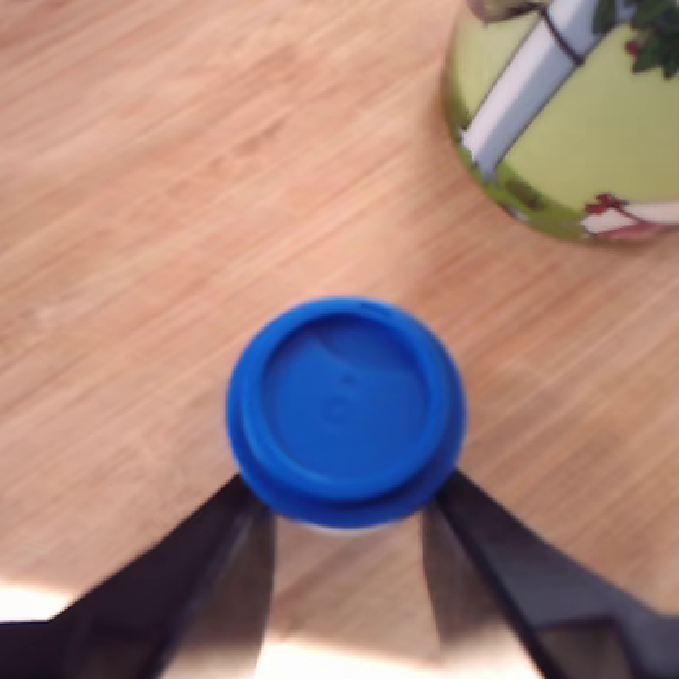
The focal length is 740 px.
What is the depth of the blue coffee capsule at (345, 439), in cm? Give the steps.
Actual size ≈ 3.1 cm
Edge pixels: (345, 298), (345, 528)
Size in the image = 528 - 298 = 230 px
Distance = focal length × actual size / size in the image = 740 × 3.1 / 230 = 10.0 cm
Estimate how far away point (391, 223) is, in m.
0.160
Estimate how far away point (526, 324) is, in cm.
16.0
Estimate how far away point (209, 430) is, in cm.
14.8
